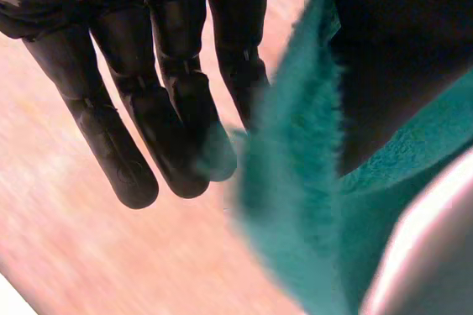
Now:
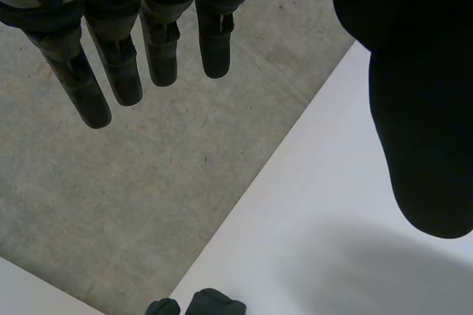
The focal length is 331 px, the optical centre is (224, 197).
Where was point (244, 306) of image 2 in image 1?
out of view
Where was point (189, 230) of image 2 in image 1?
out of view
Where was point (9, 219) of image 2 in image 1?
[63, 281]
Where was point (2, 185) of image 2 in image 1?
[68, 244]
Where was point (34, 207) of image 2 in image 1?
[91, 273]
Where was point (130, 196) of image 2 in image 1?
[191, 281]
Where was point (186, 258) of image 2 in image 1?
out of view
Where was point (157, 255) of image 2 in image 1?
out of view
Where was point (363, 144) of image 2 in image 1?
out of view
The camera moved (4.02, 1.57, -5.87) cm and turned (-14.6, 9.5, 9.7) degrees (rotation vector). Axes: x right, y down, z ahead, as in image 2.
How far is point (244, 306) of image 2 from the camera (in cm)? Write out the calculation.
In image 1: out of view, so can't triangulate
Depth by eye ~ 36.2 cm
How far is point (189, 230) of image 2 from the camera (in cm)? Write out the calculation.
In image 1: out of view, so can't triangulate
Depth by eye ~ 64.7 cm
